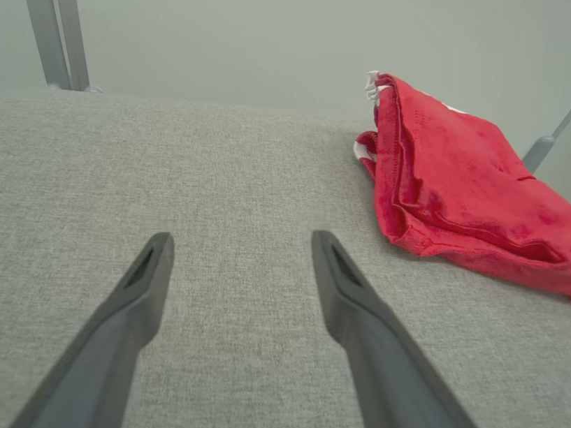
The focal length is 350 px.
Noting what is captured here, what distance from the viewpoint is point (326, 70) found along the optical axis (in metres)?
0.642

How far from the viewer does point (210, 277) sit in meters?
0.175

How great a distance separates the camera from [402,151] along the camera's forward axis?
24.1cm

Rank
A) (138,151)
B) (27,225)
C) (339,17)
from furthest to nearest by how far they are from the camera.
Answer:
(339,17), (138,151), (27,225)

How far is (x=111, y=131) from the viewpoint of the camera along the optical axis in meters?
0.258

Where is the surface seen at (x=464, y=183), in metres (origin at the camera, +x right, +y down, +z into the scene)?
(0.111, -0.019, 0.236)

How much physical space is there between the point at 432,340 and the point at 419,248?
0.176 feet

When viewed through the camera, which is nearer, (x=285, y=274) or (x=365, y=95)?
(x=285, y=274)

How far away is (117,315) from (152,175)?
16.8cm

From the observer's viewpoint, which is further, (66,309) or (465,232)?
(465,232)

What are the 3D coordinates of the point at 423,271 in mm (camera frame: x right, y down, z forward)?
(80, 34, 220)

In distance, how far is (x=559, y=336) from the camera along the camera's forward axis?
21.2 cm

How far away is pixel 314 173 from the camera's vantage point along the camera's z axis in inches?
10.72

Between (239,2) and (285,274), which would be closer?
(285,274)

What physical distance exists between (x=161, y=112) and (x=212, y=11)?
0.332 meters

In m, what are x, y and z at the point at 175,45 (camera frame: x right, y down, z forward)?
(-0.186, -0.289, 0.565)

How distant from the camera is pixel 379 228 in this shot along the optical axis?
0.239 metres

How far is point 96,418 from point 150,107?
306 mm

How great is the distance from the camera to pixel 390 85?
0.894 feet

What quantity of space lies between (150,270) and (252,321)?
8.8 centimetres

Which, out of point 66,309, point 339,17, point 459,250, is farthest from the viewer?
point 339,17

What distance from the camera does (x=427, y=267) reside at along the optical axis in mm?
224

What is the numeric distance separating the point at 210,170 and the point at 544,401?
0.223 m
